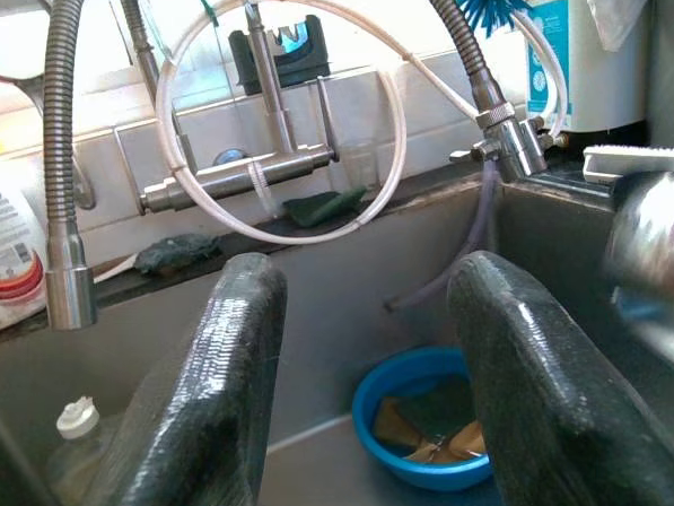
Give a pixel on the blue bowl, and its distance along the optical axis in mm.
Answer:
x=426, y=435, 440 millimeters
